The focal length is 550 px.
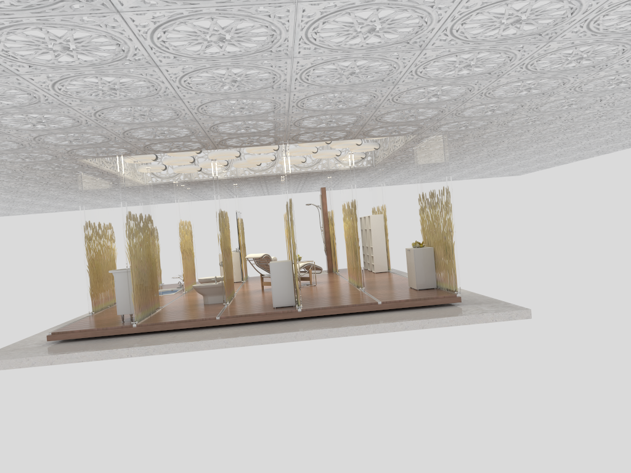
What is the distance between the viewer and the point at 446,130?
8557mm

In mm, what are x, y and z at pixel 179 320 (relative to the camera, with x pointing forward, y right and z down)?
(8294, -2062, 1277)

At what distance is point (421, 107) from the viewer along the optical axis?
25.3 ft

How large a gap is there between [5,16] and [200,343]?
15.5 ft

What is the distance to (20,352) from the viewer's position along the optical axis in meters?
7.62

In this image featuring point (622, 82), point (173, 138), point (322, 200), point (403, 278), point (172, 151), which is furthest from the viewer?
point (322, 200)

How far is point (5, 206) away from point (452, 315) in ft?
49.5

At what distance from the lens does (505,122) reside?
956 cm

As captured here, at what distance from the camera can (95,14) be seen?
3.78 meters

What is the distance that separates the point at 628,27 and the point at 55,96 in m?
5.62

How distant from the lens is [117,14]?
3.81 meters

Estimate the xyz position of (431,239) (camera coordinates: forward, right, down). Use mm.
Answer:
(9692, 2049, 60)

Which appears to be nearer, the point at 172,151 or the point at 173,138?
the point at 173,138

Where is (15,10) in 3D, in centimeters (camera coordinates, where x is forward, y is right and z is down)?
(362, -199, -150)

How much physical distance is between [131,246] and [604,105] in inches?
305

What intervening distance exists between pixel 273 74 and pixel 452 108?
3450 millimetres

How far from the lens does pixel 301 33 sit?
14.7 ft

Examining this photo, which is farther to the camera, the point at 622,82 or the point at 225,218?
the point at 225,218

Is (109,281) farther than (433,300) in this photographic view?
Yes

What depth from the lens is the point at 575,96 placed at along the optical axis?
7.84 metres

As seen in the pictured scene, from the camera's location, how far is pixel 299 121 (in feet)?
26.4

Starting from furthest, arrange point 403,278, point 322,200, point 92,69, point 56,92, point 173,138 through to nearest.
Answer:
point 322,200 > point 403,278 > point 173,138 > point 56,92 > point 92,69

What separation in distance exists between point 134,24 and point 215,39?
2.21 feet
